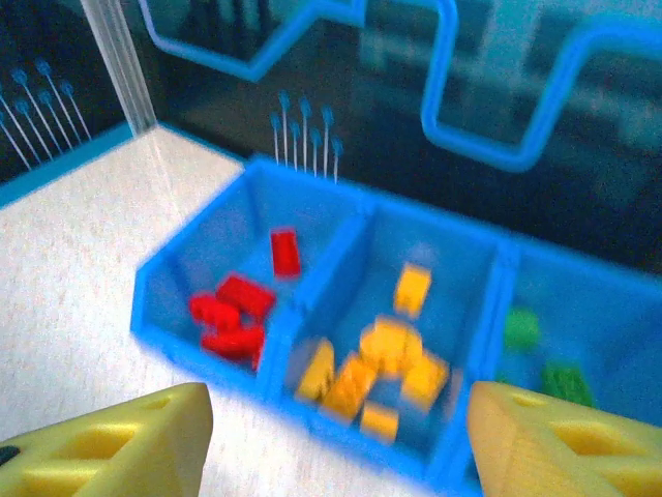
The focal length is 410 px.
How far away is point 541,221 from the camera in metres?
0.459

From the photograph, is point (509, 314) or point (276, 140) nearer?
point (509, 314)

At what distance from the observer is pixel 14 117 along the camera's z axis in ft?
1.997

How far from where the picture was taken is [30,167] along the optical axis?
25.83 inches

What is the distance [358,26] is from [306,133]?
0.562 feet

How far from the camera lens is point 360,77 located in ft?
1.575

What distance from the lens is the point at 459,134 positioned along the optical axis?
0.452 meters

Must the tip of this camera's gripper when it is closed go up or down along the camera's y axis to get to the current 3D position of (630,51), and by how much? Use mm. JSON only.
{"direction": "up", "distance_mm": 199}

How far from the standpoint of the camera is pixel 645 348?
36.4 cm

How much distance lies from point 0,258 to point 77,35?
14.52 inches

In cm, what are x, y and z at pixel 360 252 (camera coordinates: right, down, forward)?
(3.0, -0.1, 44.2)

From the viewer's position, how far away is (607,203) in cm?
40.7

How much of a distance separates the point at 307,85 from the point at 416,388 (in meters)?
0.395

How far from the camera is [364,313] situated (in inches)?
18.55

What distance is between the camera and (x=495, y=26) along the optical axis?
370mm

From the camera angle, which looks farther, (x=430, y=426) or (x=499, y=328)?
(x=430, y=426)

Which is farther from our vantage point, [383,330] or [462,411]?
[383,330]

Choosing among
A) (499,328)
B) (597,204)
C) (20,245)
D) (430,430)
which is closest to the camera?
(499,328)

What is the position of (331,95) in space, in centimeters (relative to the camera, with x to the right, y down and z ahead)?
(-0.1, -20.1, 51.8)

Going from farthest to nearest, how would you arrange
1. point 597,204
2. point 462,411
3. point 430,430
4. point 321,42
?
point 321,42 > point 597,204 > point 430,430 > point 462,411

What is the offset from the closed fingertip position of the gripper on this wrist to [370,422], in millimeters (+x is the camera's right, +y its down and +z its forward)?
(32, 115, 263)

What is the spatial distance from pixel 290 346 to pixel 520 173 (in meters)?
0.311

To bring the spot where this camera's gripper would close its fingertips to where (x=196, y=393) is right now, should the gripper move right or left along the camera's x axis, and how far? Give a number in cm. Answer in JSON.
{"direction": "left", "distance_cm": 3.0}

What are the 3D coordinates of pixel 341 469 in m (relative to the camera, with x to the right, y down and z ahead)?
(0.008, 0.195, 0.361)

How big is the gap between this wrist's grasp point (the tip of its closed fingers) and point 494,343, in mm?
269

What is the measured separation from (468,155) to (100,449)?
1.513 ft

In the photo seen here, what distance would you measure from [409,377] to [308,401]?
9.6 cm
